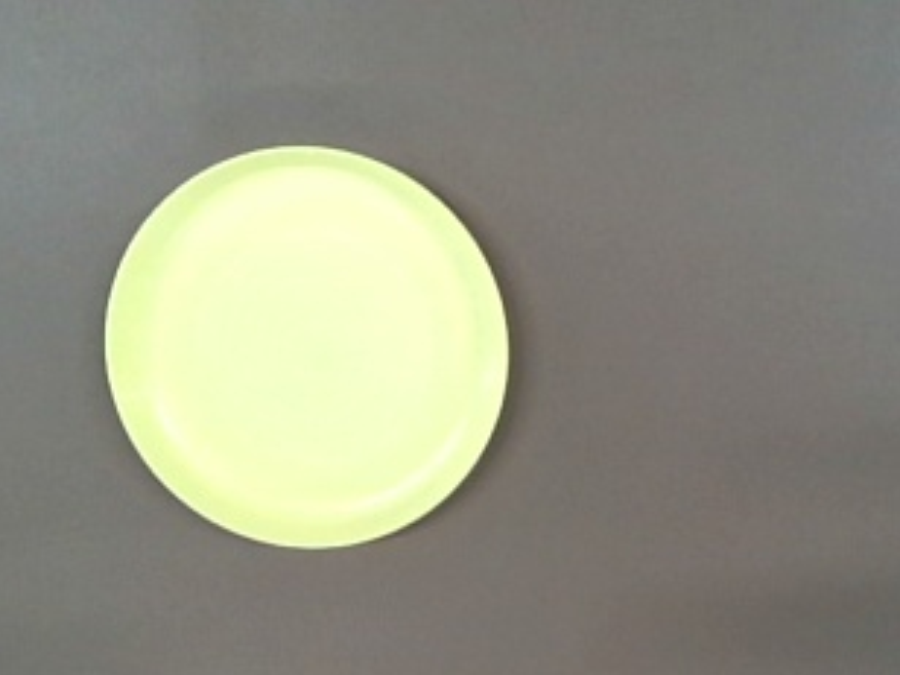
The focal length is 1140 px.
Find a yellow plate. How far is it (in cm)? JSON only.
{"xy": [308, 384], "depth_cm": 53.1}
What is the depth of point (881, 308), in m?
0.53
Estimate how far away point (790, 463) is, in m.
0.54
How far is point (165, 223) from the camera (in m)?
0.51
